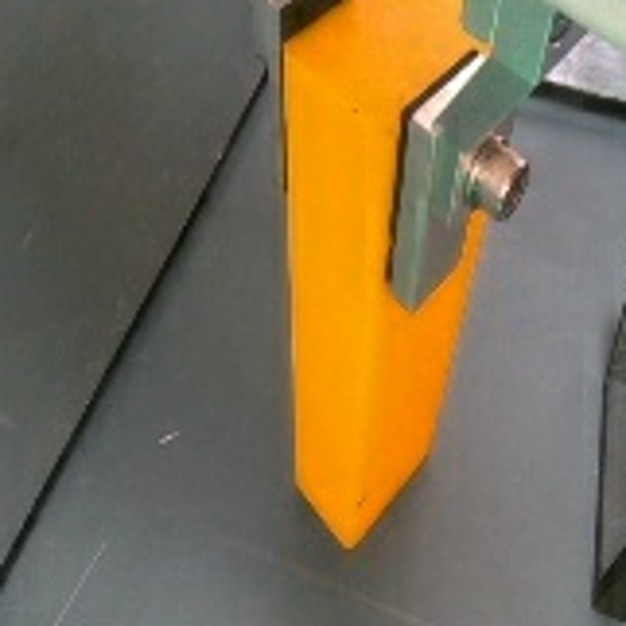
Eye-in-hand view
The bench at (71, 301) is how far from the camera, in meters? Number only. 0.259
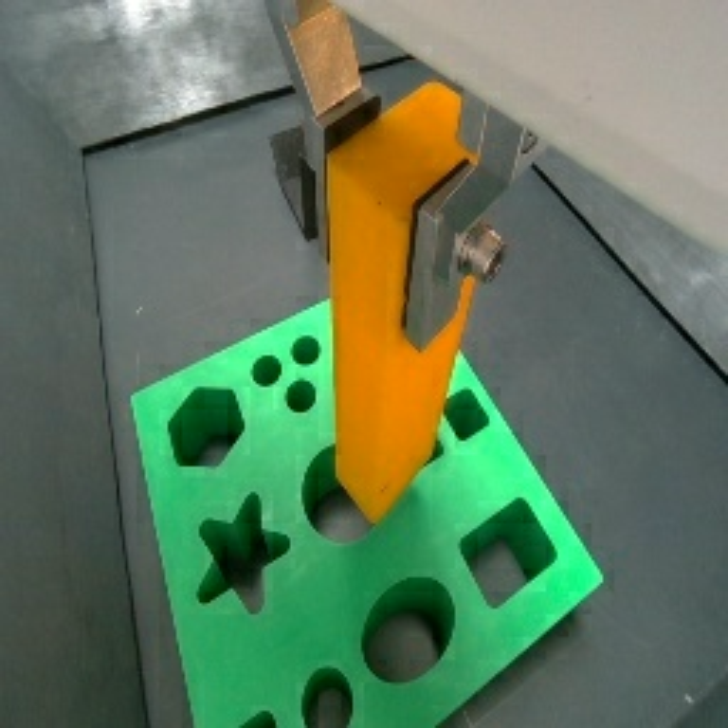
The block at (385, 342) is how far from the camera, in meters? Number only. 0.144
